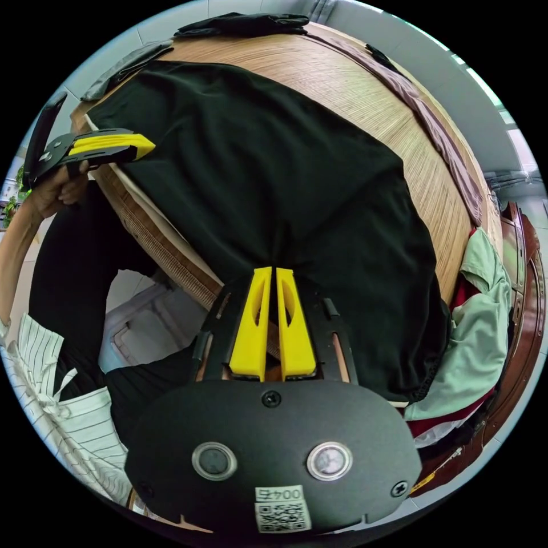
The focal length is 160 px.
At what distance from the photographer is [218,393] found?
4.6cm
